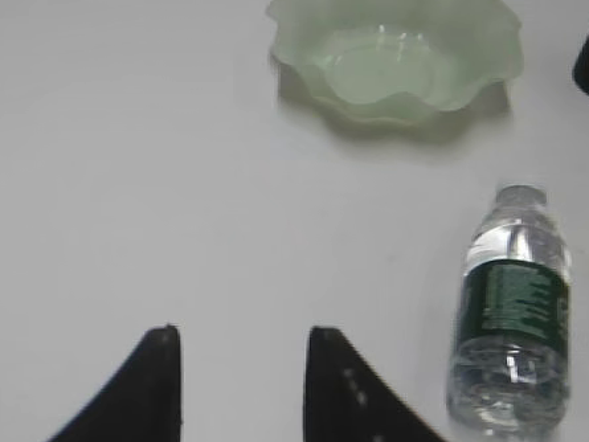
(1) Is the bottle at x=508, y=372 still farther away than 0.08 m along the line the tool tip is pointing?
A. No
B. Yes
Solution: B. Yes
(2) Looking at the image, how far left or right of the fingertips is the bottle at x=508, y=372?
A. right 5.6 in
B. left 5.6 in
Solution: A. right 5.6 in
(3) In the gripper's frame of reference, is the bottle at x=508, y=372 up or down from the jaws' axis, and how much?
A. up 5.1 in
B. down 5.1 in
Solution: B. down 5.1 in
